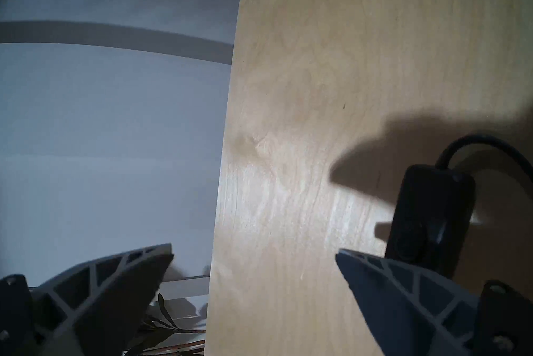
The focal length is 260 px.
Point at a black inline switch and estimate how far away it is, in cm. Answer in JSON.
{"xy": [434, 204], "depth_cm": 8.7}
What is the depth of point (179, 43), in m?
1.337
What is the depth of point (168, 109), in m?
1.219
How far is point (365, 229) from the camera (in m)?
0.138
